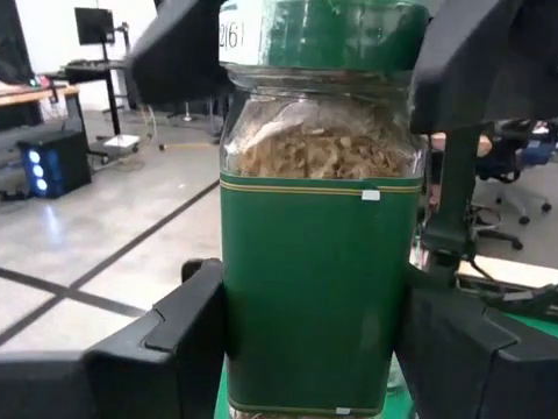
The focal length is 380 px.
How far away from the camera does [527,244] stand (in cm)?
264.2

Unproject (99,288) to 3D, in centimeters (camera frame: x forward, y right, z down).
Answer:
(209.6, -102.0, 44.5)

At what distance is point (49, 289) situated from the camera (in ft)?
6.824

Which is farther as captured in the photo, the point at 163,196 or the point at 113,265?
the point at 163,196

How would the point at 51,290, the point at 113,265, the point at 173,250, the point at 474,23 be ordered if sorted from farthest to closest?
the point at 173,250, the point at 113,265, the point at 51,290, the point at 474,23

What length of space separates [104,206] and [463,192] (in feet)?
10.061

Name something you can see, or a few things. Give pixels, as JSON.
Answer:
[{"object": "green-lidded glass spice jar", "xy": [319, 233]}]

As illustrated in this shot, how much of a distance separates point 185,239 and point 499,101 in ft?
8.642

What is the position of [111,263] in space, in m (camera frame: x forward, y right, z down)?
(2.325, -1.055, 0.339)

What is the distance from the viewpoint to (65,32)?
4.443 meters

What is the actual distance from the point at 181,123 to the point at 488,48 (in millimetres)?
5913

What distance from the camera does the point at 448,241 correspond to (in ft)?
2.059

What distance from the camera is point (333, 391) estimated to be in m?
0.091

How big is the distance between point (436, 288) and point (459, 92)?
0.041m

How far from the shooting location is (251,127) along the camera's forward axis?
0.251ft

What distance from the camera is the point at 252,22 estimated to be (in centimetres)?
7.0

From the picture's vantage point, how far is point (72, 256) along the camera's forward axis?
239.1cm

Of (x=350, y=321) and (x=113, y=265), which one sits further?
(x=113, y=265)
